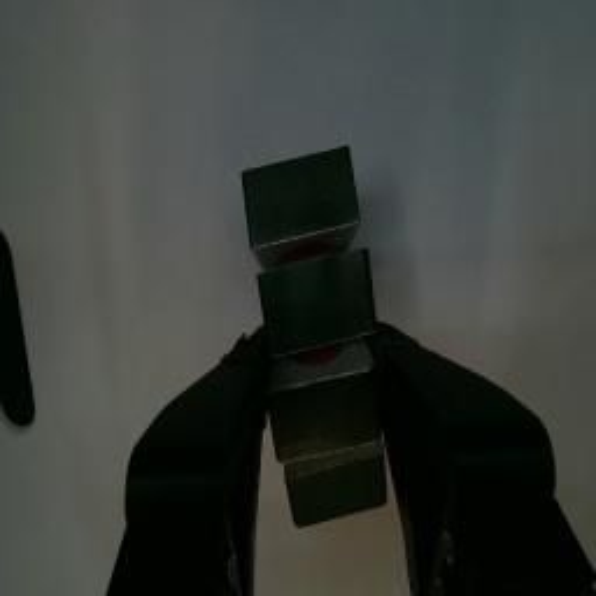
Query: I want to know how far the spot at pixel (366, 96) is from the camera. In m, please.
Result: 0.151 m.
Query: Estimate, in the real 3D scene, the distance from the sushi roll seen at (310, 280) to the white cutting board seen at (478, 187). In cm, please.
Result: 8.9 cm.
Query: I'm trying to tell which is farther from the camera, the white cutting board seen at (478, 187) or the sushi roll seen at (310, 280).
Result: The white cutting board.
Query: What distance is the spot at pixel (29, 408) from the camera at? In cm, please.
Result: 18.7 cm.
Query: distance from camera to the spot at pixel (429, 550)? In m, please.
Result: 0.097 m.
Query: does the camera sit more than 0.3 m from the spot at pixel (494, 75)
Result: No.
